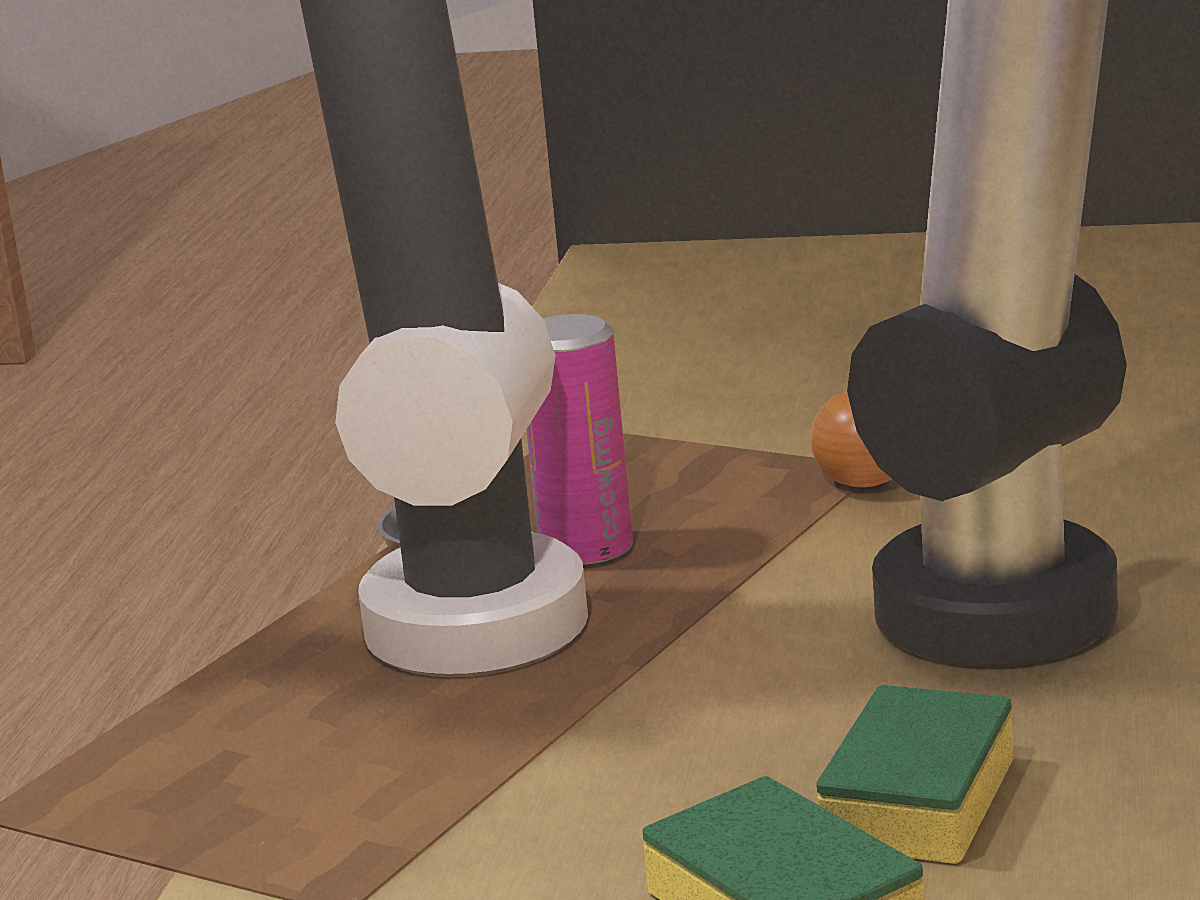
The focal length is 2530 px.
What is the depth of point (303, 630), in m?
1.362
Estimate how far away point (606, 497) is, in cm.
139.1
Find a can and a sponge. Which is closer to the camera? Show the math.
Can: pixel (581, 445), depth: about 137.5 cm
Sponge: pixel (921, 769), depth: about 109.3 cm
Compare the depths: 109.3 < 137.5
Closer to the camera: sponge
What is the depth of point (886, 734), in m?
1.125
